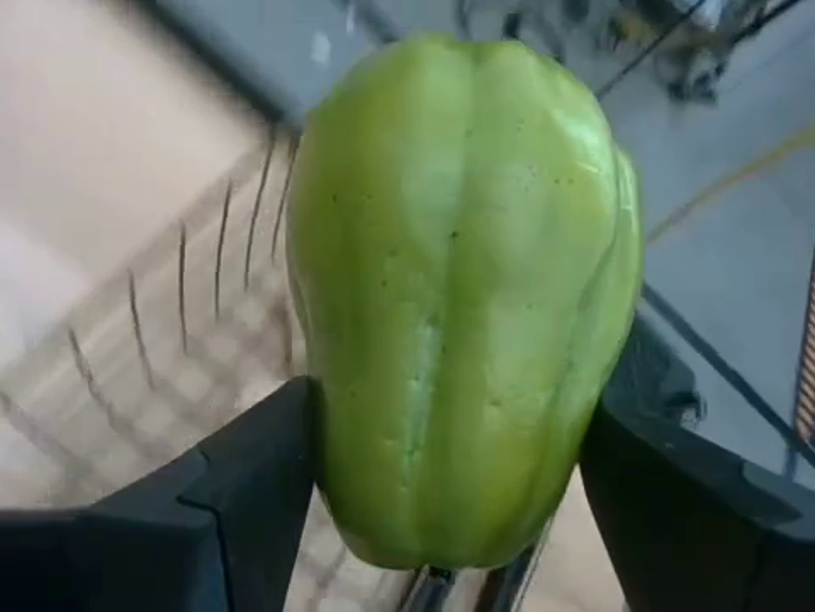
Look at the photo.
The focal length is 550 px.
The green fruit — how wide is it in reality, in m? 0.059 metres
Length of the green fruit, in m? 0.088 metres
